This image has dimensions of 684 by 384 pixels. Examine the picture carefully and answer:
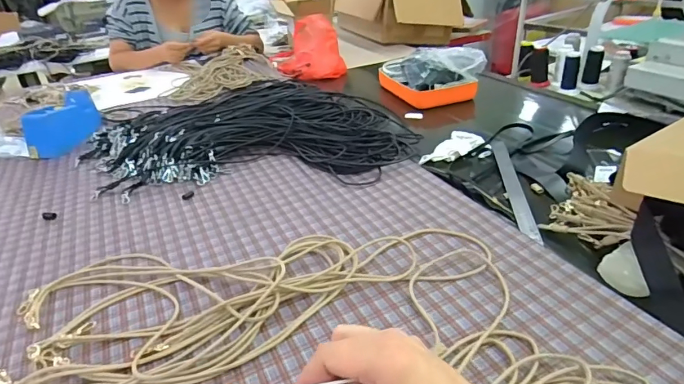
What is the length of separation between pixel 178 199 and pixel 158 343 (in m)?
0.335

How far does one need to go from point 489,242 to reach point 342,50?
1605 millimetres

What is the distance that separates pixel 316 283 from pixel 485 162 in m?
0.470

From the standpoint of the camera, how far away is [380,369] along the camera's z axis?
268mm

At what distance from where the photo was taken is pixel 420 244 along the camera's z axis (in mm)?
600

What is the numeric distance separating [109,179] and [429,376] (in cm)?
79.1

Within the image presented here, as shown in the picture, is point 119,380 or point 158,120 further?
point 158,120

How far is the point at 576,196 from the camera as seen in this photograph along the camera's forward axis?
720mm

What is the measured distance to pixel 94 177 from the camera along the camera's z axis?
0.871 metres

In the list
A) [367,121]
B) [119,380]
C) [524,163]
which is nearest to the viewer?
[119,380]

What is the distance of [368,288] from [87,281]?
0.388 metres

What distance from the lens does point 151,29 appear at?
5.476 ft

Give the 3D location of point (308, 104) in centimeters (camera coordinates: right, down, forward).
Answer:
(-7.6, -19.8, 99.0)

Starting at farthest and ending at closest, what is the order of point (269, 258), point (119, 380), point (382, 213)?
1. point (382, 213)
2. point (269, 258)
3. point (119, 380)

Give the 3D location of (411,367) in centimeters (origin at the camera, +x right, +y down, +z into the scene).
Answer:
(4.2, 10.6, 26.4)

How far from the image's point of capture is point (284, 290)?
0.525 metres

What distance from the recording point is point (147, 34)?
5.488 feet

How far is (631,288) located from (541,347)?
164 millimetres

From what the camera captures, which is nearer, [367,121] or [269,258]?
[269,258]

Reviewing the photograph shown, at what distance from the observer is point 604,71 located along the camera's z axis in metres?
1.287

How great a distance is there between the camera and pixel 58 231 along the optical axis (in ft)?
2.366

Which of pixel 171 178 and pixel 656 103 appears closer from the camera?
pixel 171 178

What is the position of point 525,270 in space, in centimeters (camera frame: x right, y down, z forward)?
(22.5, 9.6, 53.6)
